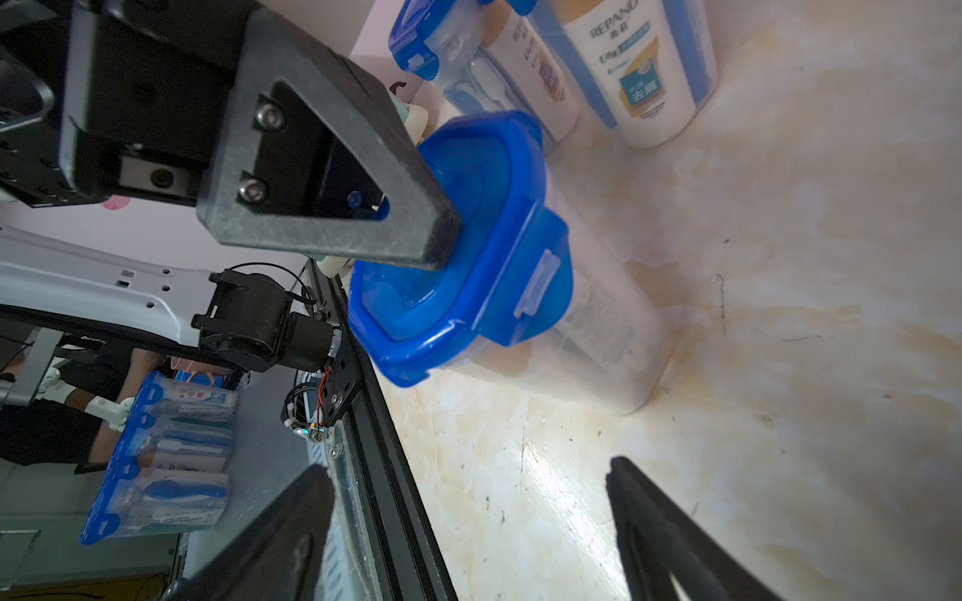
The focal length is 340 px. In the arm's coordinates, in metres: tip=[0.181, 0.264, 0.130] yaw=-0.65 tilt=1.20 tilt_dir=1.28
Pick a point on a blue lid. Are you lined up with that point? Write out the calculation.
Blue lid: at (499, 295)
Where the gripper would land, going straight down: (632, 507)
Error right in the picture ≈ 0.030 m (measured parallel to the ground, though from here the point appears left of the landing spot)
Error up in the picture ≈ 0.035 m
Picture right, in the arm's axes = (cos(yaw), sin(yaw)) = (cos(-0.65), sin(-0.65)) = (0.796, -0.605)
Picture up, in the arm's axes = (-sin(yaw), cos(yaw)) = (0.605, 0.796)
Move = error right × picture right + error up × picture up = 0.030 × (0.796, -0.605) + 0.035 × (0.605, 0.796) = (0.045, 0.010) m
Target = tip + move = (0.181, 0.264) + (0.045, 0.010) = (0.226, 0.274) m
Length of the move = √(0.045² + 0.010²) = 0.046 m
Lined up (within 0.02 m)? 0.046 ≥ 0.02, so no
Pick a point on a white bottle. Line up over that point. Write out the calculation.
White bottle: at (619, 32)
Where the gripper would land, going straight down: (632, 507)
Error right in the picture ≈ 0.078 m (measured parallel to the ground, though from here the point appears left of the landing spot)
Error up in the picture ≈ 0.185 m
Picture right, in the arm's axes = (cos(yaw), sin(yaw)) = (cos(-0.65), sin(-0.65)) = (0.796, -0.605)
Picture up, in the arm's axes = (-sin(yaw), cos(yaw)) = (0.605, 0.796)
Move = error right × picture right + error up × picture up = 0.078 × (0.796, -0.605) + 0.185 × (0.605, 0.796) = (0.174, 0.100) m
Target = tip + move = (0.181, 0.264) + (0.174, 0.100) = (0.355, 0.364) m
Length of the move = √(0.174² + 0.100²) = 0.201 m
Lined up before moving (within 0.02 m)? 0.201 ≥ 0.02, so no
